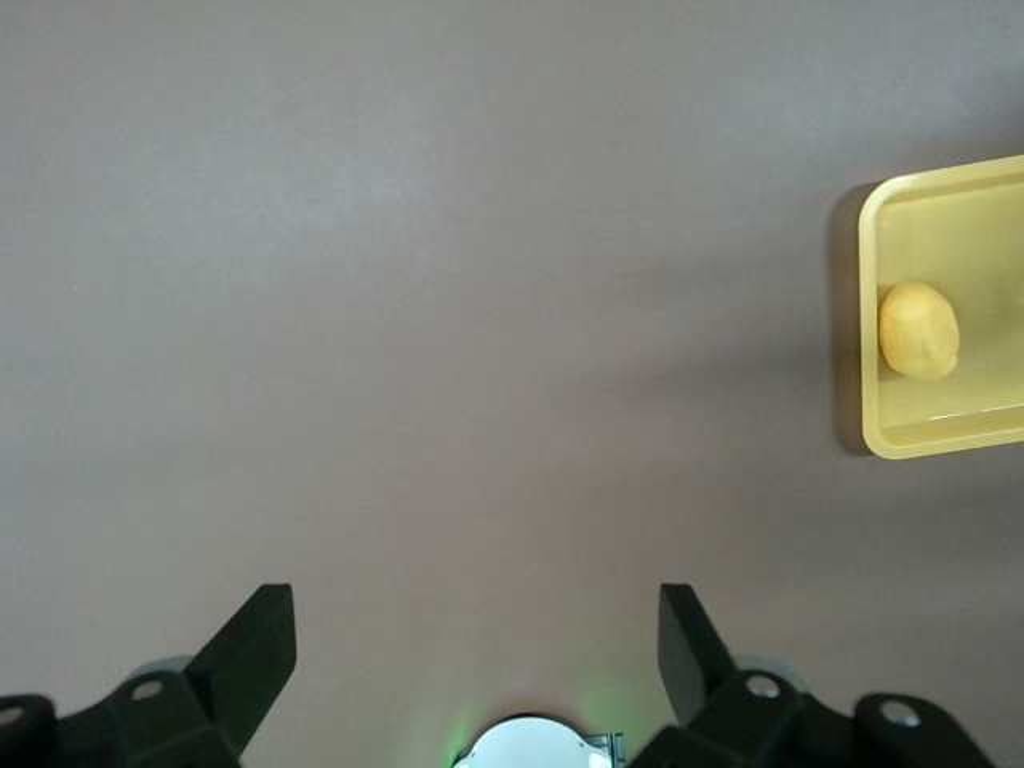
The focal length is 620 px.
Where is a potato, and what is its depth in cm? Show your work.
Pixel: (917, 330)
Edge pixels: (919, 282), (919, 380)
Size in the image = 380 − 282 = 98 px
Real size ≈ 8.9 cm
Depth = focal length × real size / size in the image = 620 × 8.9 / 98 = 56.3 cm
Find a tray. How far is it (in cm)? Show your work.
Pixel: (944, 434)
Edge pixels: (940, 170), (940, 453)
Size in the image = 453 − 170 = 283 px
Real size ≈ 26.3 cm
Depth = focal length × real size / size in the image = 620 × 26.3 / 283 = 57.6 cm
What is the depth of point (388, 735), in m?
0.711
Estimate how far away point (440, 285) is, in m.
0.581
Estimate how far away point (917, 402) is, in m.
0.603
